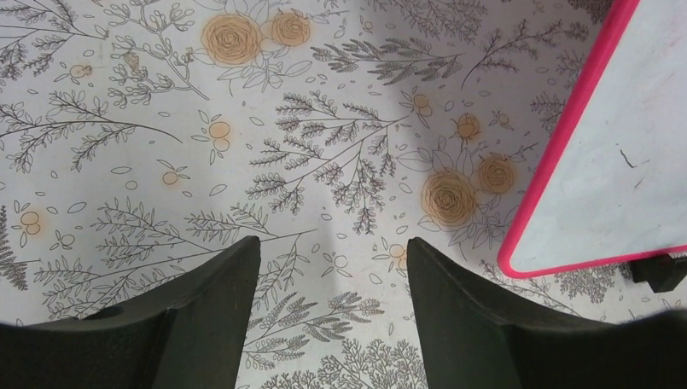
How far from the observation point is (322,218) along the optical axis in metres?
0.232

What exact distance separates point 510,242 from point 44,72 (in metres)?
0.293

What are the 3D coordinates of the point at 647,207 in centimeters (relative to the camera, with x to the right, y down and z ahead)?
(16.7, 0.7, 20.1)

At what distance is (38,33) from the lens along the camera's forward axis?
0.745 feet

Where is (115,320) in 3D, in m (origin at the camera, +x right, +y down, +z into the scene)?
(-0.043, 0.024, 0.069)

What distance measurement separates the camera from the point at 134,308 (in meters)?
0.078

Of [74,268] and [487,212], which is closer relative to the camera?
[74,268]

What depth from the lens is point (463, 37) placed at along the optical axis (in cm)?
27.7

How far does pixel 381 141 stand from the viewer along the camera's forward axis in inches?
9.80

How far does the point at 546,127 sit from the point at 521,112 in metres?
0.023

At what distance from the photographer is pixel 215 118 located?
0.234m

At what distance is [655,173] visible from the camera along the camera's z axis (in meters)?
0.185

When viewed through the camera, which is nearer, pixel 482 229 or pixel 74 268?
pixel 74 268

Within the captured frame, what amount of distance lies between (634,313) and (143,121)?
351 millimetres

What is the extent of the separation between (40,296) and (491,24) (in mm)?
349

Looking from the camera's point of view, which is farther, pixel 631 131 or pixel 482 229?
pixel 482 229

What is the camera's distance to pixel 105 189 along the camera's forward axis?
0.705 feet

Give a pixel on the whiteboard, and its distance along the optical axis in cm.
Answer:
(625, 151), 16.8 cm
